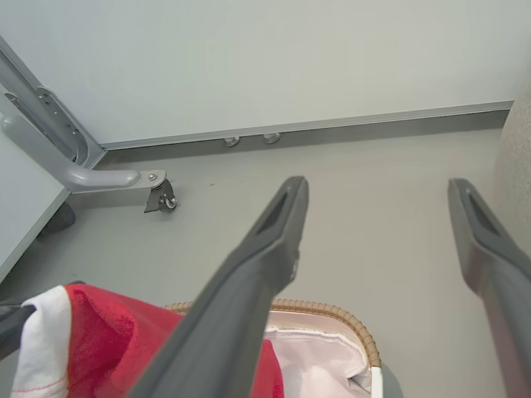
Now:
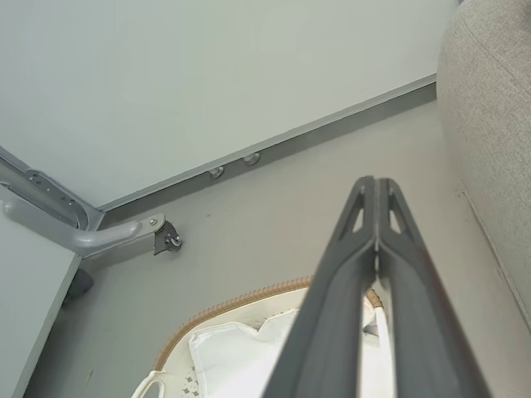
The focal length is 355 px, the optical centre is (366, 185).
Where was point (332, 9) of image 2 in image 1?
[404, 6]
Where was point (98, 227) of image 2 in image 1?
[95, 165]
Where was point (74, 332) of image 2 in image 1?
[42, 268]
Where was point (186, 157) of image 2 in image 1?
[206, 118]
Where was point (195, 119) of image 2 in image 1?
[225, 83]
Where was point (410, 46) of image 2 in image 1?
[474, 69]
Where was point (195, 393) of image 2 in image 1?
hidden
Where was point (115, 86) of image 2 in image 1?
[150, 26]
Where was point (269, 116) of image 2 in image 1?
[303, 100]
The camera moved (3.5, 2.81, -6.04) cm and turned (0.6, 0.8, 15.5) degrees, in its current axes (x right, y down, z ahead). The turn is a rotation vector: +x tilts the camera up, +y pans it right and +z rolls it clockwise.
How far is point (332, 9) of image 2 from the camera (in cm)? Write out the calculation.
Match in image 1: (404, 6)
Lens distortion: small
Corrected for the turn = (404, 6) rotated by (-0.6, -0.8, -15.5) degrees = (350, 8)
Shift in x = 350 - 332 = 18 px
Pixels from centre = 350 - 366 = -16 px
Depth = (focal length * move right - pixels from centre * move ahead) / shift = (355 * 3.5 - (-16) * (-6.04)) / 18 = (1242.5 - 96.64) / 18 = 1145.86 / 18 = 63.7 cm
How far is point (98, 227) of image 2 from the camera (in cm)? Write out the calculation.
Match in image 1: (95, 165)
Lens distortion: too large to triangulate
Estimated depth ~ 89.3 cm
